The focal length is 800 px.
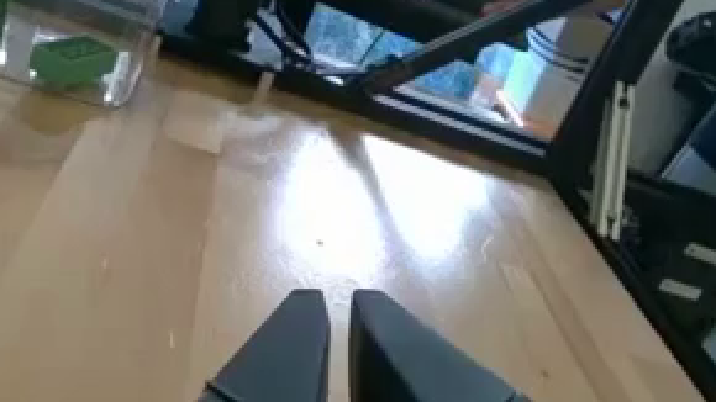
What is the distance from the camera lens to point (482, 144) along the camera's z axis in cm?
80.7

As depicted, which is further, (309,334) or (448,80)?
(448,80)

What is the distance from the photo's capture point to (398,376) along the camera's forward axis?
0.079 metres

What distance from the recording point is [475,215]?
67.1cm

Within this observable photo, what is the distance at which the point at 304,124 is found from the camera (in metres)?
0.708

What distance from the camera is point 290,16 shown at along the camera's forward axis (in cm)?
78.4

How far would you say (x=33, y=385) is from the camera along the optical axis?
327mm

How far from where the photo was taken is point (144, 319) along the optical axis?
0.391m

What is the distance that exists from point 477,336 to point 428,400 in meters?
0.438

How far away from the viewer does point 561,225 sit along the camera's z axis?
726mm

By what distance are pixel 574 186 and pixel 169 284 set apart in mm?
506

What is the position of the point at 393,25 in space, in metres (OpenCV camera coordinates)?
(0.047, -0.247, 1.135)

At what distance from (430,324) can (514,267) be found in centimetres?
14.3

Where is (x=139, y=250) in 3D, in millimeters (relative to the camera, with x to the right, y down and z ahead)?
(-123, 28, 436)

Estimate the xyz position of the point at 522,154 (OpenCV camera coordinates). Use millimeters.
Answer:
(160, -47, 818)

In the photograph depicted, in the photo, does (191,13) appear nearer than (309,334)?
No

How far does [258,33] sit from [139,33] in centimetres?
15.1

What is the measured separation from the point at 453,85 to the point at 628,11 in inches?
7.48

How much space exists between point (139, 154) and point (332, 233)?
14.1 cm

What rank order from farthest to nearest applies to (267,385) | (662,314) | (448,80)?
(448,80)
(662,314)
(267,385)

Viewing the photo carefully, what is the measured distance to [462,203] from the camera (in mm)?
684

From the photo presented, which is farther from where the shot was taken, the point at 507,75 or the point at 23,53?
the point at 507,75

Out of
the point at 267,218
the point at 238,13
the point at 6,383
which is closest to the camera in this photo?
the point at 6,383
